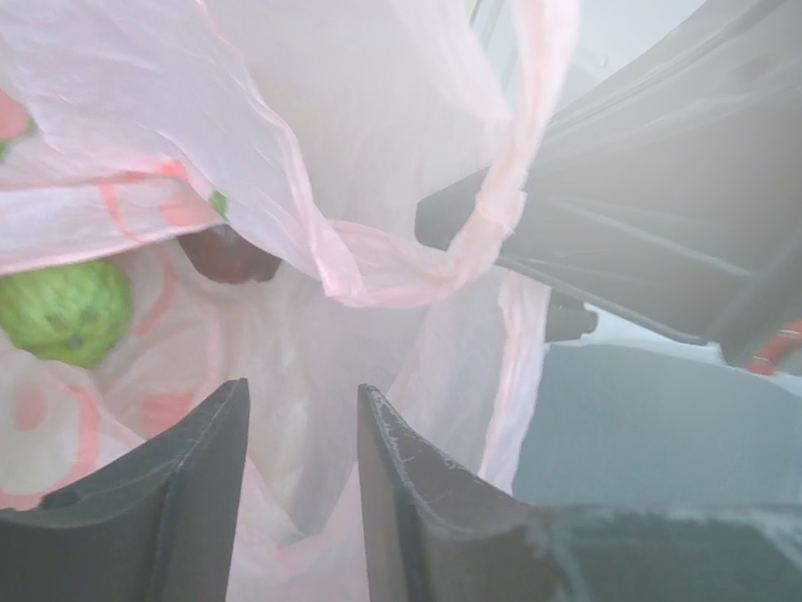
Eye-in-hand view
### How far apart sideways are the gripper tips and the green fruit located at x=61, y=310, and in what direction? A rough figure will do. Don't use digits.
thirteen centimetres to the left

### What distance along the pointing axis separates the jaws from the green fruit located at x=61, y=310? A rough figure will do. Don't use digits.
ten centimetres

